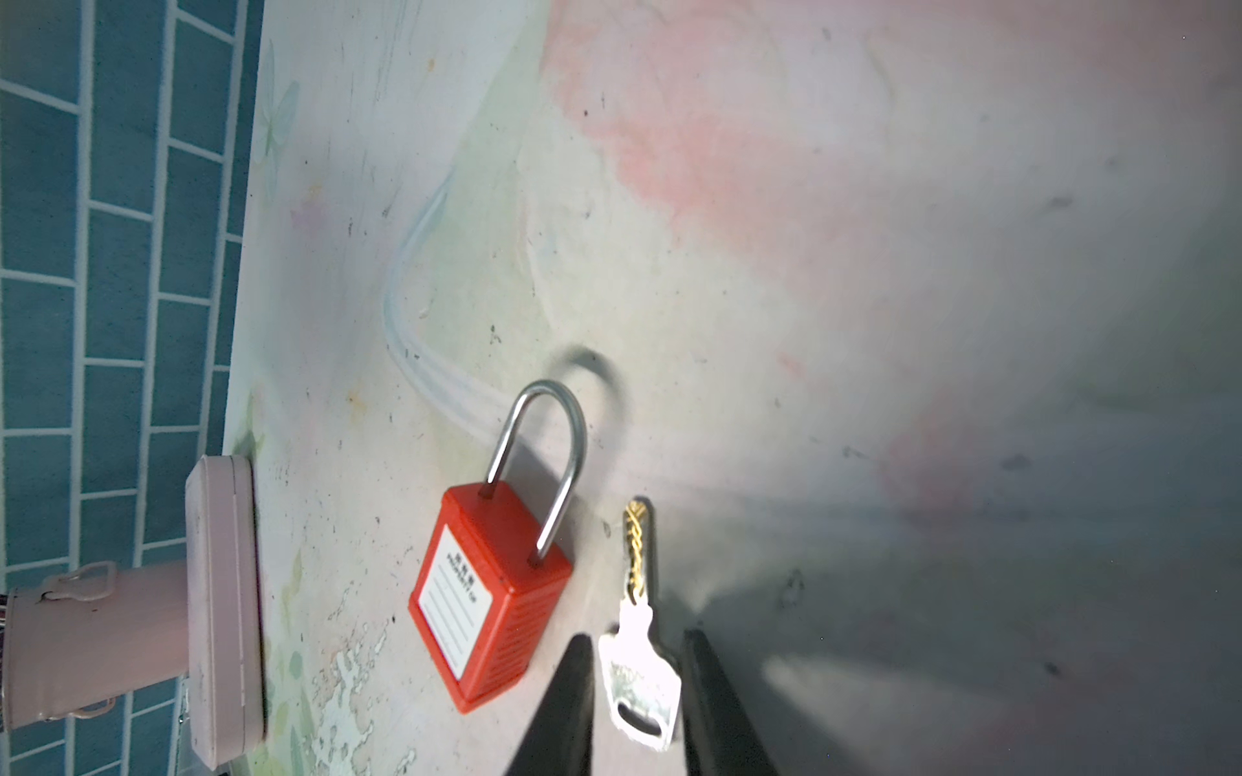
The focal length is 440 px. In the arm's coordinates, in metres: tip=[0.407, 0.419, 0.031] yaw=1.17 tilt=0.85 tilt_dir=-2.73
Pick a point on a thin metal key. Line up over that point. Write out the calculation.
Thin metal key: pixel (640, 677)
Spot straight below the gripper: (649, 643)
Offset right in the picture ≈ -0.003 m
Offset up in the picture ≈ -0.009 m
Picture right, in the arm's axes = (cos(yaw), sin(yaw)) = (cos(1.17), sin(1.17)) = (0.390, 0.921)
Picture up, in the arm's axes = (-sin(yaw), cos(yaw)) = (-0.921, 0.390)
Move = offset right × picture right + offset up × picture up = -0.003 × (0.390, 0.921) + (-0.009) × (-0.921, 0.390) = (0.007, -0.006) m
Target = tip + move = (0.407, 0.419) + (0.007, -0.006) = (0.414, 0.413) m
Length of the move = √(0.007² + (-0.006)²) = 0.009 m
Lined up to begin with (within 0.02 m)? 0.009 < 0.02, so yes
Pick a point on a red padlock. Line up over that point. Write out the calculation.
Red padlock: pixel (493, 575)
Spot straight below the gripper: (649, 643)
Offset right in the picture ≈ -0.036 m
Offset up in the picture ≈ 0.011 m
Picture right, in the arm's axes = (cos(yaw), sin(yaw)) = (cos(1.17), sin(1.17)) = (0.390, 0.921)
Picture up, in the arm's axes = (-sin(yaw), cos(yaw)) = (-0.921, 0.390)
Move = offset right × picture right + offset up × picture up = -0.036 × (0.390, 0.921) + 0.011 × (-0.921, 0.390) = (-0.024, -0.029) m
Target = tip + move = (0.407, 0.419) + (-0.024, -0.029) = (0.383, 0.390) m
Length of the move = √((-0.024)² + (-0.029)²) = 0.038 m
Lined up to begin with (within 0.02 m)? 0.038 ≥ 0.02, so no
